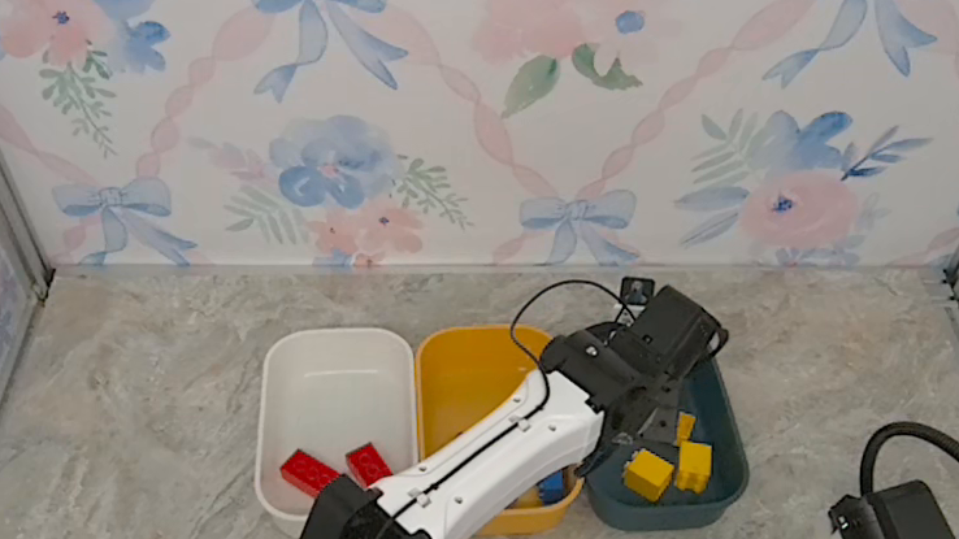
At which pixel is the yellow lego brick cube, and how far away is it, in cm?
(649, 476), 101.2 cm
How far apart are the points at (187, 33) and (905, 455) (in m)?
0.895
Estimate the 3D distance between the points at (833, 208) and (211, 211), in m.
0.768
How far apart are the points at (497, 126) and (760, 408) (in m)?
0.441
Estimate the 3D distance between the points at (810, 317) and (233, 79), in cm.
73.8
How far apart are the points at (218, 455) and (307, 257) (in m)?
0.313
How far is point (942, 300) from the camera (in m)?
1.244
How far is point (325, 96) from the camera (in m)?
1.074
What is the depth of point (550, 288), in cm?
82.8
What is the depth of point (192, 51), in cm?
103.4
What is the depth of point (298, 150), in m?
1.133
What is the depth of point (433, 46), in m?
1.032
